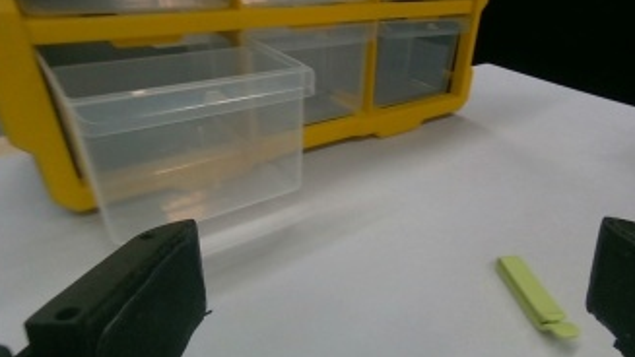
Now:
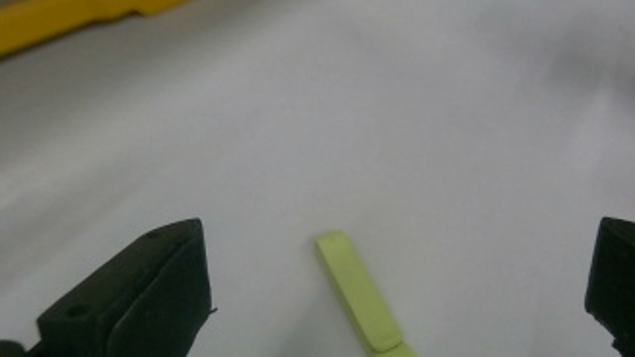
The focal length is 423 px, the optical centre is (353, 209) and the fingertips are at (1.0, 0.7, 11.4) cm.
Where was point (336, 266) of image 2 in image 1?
[515, 274]
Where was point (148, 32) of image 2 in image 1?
[380, 146]
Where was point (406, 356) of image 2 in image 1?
[569, 327]
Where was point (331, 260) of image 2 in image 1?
[511, 270]
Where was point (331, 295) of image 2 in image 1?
[509, 293]
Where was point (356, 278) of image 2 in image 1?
[530, 279]
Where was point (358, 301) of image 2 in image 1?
[531, 290]
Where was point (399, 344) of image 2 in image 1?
[562, 319]
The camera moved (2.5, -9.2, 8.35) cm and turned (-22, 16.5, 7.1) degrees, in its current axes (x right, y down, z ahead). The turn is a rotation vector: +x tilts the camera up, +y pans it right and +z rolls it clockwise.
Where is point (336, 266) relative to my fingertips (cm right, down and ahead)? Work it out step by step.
Same point in image 1: (515, 274)
Lens distortion: small
Without the rotation = (515, 274) rotated by (22, -16.5, -7.1) degrees = (383, 97)
Shift in y = 97 - 266 = -169 px
Pixels from centre = 97 - 209 = -112 px
Depth = (focal length * move down - pixels from centre * move ahead) / shift = (423 * (-9.2) - (-112) * 8.35) / (-169) = (-3891.6 - (-935.2)) / (-169) = -2956.4 / (-169) = 17.5 cm
Right of the camera = (x - centre x) * depth / focal length = (336 - 353) * 17.5 / 423 = -0.7 cm
Down from the camera = (y - centre y) * depth / focal length = (266 - 209) * 17.5 / 423 = 2.4 cm
Offset = (right, down, depth) - fingertips = (-0.7, 2.4, 17.5) - (1.0, 0.7, 11.4) = (-1.7, 1.7, 6.1) cm
Would the fingertips close on that exact spot? no
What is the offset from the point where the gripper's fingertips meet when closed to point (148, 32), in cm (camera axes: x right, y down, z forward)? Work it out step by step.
Same point in image 1: (380, 146)
Lens distortion: small
Without the rotation = (380, 146) rotated by (22, -16.5, -7.1) degrees = (229, -41)
Shift in x = 229 - 148 = 81 px
Pixels from centre = 229 - 353 = -124 px
Depth = (focal length * move right - pixels from centre * move ahead) / shift = (423 * 2.5 - (-124) * 8.35) / 81 = (1057.5 - (-1035.4)) / 81 = 2092.9 / 81 = 25.8 cm
Right of the camera ≈ -12.7 cm
Down from the camera ≈ -11.0 cm
Offset = (right, down, depth) - fingertips = (-12.7, -11.0, 25.8) - (1.0, 0.7, 11.4) = (-13.7, -11.7, 14.4) cm
Would the fingertips close on that exact spot? no
